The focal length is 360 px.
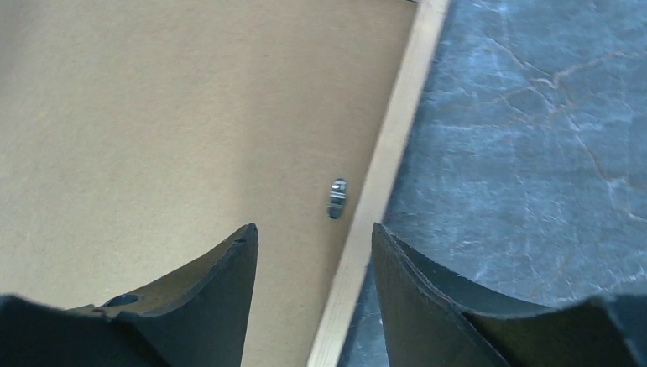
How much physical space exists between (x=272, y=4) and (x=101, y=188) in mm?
151

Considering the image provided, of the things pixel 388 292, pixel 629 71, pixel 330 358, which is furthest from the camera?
pixel 629 71

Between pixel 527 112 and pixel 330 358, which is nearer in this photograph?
pixel 330 358

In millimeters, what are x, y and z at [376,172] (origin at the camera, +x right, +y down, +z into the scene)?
(28, -6, 196)

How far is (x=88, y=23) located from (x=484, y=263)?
0.919 feet

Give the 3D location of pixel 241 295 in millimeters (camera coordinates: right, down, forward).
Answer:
(-26, 36, 116)

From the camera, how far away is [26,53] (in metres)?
0.22

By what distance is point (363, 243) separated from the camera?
19.5 cm

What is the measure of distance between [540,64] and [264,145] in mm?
168

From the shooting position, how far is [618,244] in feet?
0.67

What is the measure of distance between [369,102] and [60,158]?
0.621ft

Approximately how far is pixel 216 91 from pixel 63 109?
0.314ft

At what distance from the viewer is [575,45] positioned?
0.703ft

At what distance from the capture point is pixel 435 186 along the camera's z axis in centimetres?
21.2

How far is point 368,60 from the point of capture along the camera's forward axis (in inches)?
8.48

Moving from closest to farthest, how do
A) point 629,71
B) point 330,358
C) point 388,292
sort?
point 388,292 → point 330,358 → point 629,71

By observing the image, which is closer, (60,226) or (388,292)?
(388,292)

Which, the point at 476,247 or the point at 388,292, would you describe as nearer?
the point at 388,292

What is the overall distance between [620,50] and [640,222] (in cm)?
9.9

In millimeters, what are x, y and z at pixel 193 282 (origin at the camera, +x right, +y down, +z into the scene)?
(-31, 23, 84)

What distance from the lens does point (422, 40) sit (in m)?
0.20

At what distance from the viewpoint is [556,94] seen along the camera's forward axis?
21.3cm

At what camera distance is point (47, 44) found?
0.22 meters
